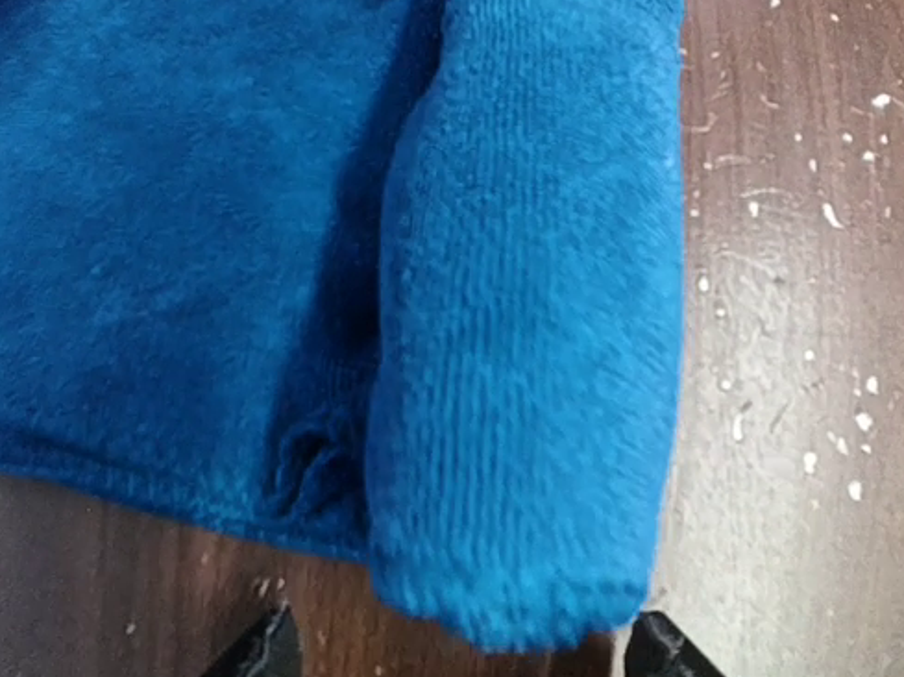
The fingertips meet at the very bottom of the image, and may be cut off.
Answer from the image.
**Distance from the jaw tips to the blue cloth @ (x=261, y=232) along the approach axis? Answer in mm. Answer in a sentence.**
Moving straight along its axis, the tool tip reaches the level of the blue cloth @ (x=261, y=232) after 44 mm.

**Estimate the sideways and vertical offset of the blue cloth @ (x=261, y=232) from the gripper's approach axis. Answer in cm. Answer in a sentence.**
To center the blue cloth @ (x=261, y=232) on the tool axis, the gripper moves 3.7 cm left and 5.7 cm up.

